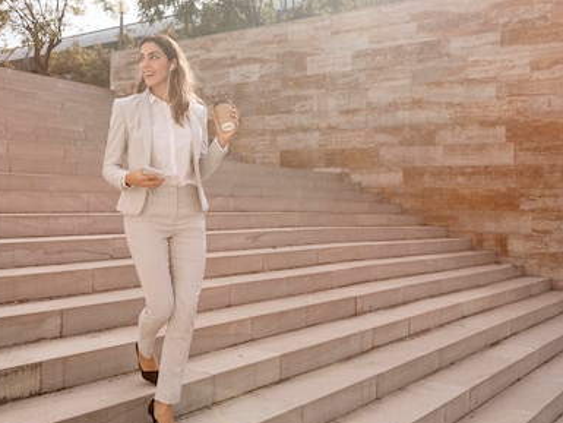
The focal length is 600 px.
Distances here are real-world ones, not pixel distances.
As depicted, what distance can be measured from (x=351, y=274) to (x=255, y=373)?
103 inches

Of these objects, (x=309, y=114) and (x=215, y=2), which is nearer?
(x=309, y=114)

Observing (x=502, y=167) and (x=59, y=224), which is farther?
(x=502, y=167)

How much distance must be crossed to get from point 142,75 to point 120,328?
71.5 inches

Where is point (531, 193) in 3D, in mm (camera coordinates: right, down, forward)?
(3779, -266, 8873)

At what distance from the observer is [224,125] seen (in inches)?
114

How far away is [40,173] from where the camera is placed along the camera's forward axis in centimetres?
608

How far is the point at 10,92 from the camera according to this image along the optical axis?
10.9 m

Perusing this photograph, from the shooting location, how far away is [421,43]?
394 inches

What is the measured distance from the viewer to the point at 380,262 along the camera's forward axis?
6945 mm

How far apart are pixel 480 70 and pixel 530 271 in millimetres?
3239

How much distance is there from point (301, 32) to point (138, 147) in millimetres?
9039

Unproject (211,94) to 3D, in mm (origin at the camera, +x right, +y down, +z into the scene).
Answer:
(-1464, -2463, 12849)

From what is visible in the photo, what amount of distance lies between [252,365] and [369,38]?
26.3ft

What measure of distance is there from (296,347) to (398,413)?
85 cm

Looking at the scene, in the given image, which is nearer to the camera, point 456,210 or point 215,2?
point 456,210

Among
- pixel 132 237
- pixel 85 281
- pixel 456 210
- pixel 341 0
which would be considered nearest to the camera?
pixel 132 237

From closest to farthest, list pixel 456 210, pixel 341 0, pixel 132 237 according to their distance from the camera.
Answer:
pixel 132 237 → pixel 456 210 → pixel 341 0

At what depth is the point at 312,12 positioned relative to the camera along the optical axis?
83.8 ft

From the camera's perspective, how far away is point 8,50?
27230 millimetres

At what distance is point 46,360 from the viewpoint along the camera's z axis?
3.23 m

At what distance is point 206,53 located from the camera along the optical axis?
12.9 metres

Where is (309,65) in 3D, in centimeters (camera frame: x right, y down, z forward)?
(53, -276, 1139)
